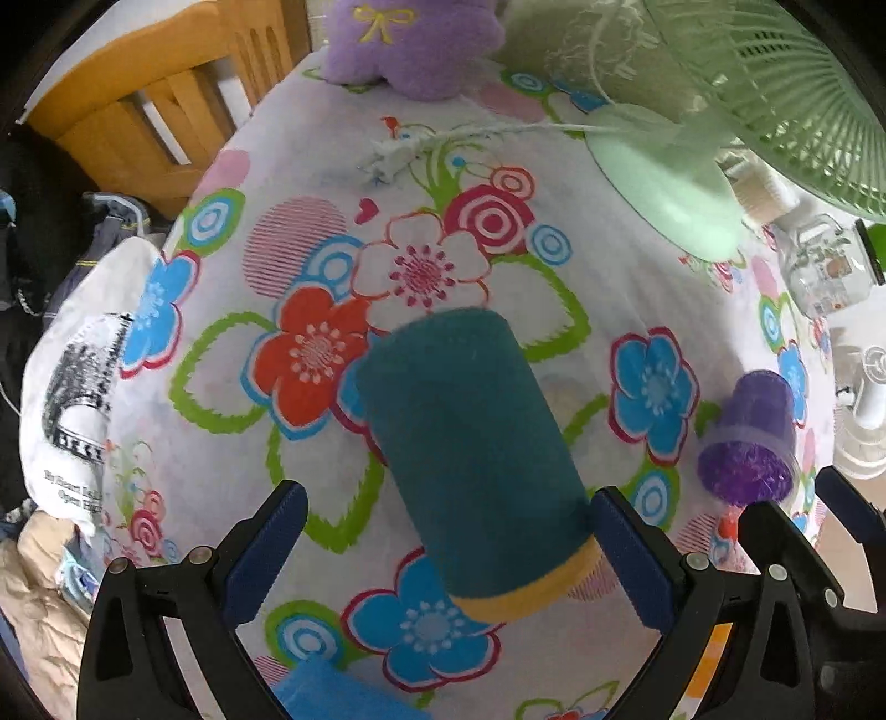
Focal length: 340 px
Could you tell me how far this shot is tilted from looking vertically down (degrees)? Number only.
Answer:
14
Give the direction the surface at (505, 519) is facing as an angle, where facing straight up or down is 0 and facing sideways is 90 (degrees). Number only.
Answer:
12
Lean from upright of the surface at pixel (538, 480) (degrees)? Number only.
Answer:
73
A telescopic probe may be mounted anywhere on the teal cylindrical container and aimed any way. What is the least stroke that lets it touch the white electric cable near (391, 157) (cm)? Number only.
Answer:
10.9
